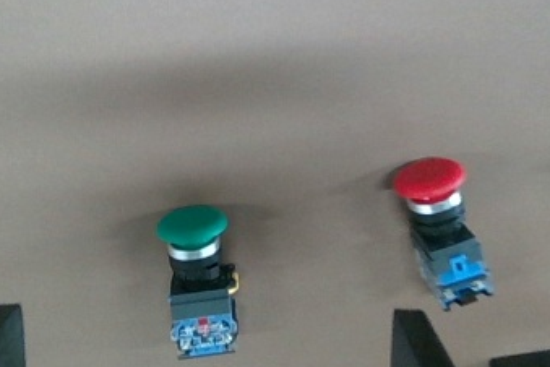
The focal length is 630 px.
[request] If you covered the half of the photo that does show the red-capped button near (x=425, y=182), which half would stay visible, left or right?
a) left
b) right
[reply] a
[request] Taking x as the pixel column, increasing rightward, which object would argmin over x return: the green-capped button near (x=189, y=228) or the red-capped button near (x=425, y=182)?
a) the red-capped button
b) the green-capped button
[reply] b
